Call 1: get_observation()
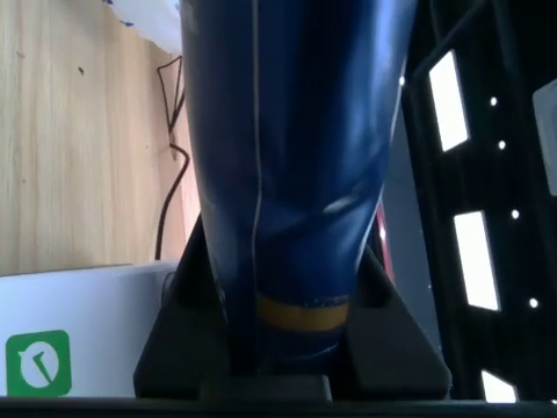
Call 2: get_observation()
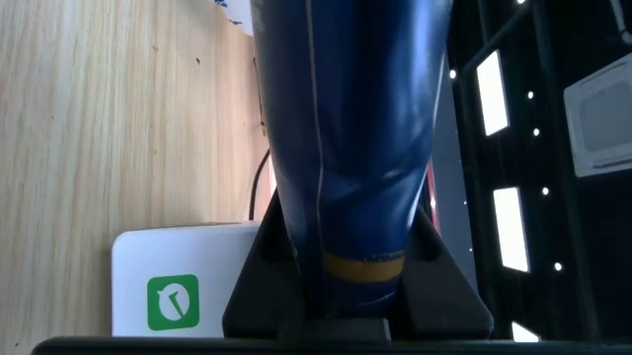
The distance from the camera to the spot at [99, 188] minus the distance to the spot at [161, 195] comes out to -4.2 centimetres.
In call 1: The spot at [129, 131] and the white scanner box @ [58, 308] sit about 21.5 centimetres from each other.
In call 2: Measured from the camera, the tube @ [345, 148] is 5.1 centimetres away.
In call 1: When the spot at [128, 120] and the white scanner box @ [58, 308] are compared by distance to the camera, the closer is the white scanner box @ [58, 308].
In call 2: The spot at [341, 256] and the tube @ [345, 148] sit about 2.3 centimetres from each other.
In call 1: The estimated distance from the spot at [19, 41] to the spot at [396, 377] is 18.0 centimetres.
